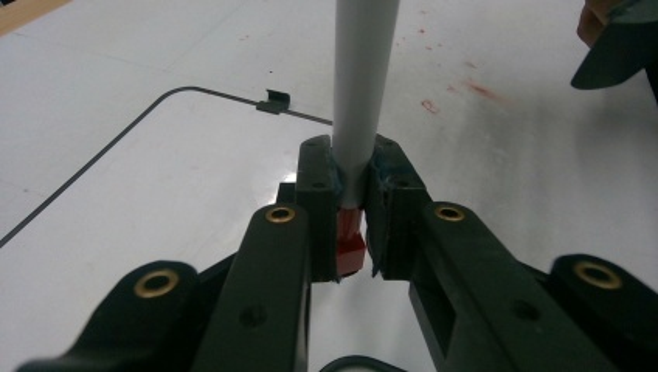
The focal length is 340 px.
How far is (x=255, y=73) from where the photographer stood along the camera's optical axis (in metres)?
0.251

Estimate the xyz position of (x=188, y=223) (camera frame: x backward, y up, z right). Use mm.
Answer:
(-166, -19, -69)

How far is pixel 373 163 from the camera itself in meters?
0.100

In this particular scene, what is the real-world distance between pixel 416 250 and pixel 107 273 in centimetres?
13.9

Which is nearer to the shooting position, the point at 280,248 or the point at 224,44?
the point at 280,248

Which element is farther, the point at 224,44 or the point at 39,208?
the point at 224,44

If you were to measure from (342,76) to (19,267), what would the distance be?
0.170 metres

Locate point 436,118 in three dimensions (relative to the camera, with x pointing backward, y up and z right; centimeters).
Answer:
(-22.2, 4.5, 7.1)

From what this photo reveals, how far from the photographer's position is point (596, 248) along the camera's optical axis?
0.164 m

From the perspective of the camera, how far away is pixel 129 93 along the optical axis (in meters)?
0.235

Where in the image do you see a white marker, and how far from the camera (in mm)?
(365, 86), 83 mm

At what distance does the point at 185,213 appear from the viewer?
170 millimetres

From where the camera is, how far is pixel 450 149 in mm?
205

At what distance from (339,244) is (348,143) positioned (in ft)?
0.127

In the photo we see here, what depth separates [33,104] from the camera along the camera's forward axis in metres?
0.226

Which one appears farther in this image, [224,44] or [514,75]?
[224,44]

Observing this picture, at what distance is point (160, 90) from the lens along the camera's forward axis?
0.238 metres

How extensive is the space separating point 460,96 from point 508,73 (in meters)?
0.054
